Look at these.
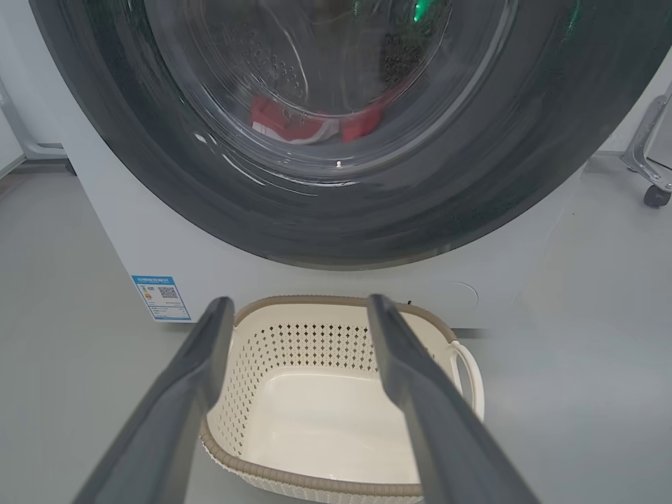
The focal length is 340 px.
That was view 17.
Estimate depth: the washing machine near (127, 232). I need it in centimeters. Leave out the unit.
44.4
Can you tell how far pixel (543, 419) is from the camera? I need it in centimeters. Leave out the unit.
50.5
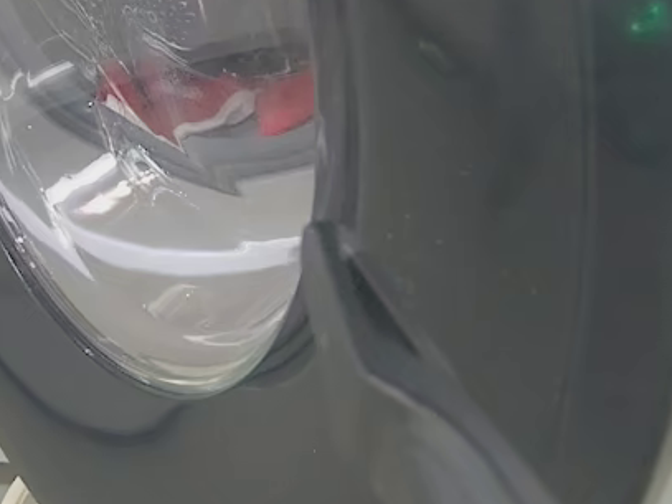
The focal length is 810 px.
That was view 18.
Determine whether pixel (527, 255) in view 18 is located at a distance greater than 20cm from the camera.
no
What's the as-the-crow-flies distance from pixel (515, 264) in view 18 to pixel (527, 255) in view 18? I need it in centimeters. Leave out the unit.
0.3
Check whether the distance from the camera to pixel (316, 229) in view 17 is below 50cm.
yes
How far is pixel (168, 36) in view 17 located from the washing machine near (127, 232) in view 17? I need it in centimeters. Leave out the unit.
25.3
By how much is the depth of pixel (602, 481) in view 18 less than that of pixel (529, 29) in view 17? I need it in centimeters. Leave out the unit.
15.6
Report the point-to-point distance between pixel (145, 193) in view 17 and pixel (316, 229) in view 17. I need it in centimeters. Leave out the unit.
22.1
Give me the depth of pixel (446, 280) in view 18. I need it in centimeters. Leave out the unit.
14.6
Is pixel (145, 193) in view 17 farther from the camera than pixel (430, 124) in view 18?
yes
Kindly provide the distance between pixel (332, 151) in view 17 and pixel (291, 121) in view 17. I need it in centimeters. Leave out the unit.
6.8
